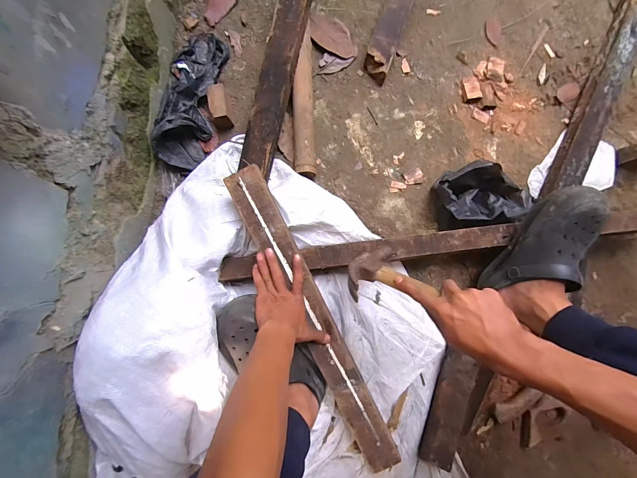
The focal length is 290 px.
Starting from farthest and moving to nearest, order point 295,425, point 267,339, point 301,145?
point 301,145 > point 295,425 > point 267,339

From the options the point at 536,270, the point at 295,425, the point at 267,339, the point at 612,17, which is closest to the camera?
the point at 267,339

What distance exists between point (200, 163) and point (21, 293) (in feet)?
1.196

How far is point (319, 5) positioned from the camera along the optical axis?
0.694 m

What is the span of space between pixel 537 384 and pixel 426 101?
611 mm

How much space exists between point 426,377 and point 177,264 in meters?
0.534

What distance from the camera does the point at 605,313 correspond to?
0.682m

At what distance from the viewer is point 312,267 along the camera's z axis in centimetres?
56.6

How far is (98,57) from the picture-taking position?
0.494 meters

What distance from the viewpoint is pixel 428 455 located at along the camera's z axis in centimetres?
57.8

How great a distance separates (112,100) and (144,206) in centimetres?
19.5

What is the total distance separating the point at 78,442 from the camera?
0.484m

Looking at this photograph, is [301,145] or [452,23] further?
[452,23]

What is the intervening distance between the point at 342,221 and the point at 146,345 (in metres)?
0.387

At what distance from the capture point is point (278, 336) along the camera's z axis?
0.393 m

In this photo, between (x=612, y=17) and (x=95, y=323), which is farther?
(x=612, y=17)

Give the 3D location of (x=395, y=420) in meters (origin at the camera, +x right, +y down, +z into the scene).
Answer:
(0.159, 0.374, 0.605)

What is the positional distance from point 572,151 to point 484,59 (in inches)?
11.59

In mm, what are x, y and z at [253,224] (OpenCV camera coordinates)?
(-113, -26, 515)

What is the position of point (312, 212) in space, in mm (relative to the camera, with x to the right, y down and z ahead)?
(-12, -54, 599)

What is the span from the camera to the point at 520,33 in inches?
28.21

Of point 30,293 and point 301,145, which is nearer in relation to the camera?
point 30,293

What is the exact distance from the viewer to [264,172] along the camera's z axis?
58.1 cm
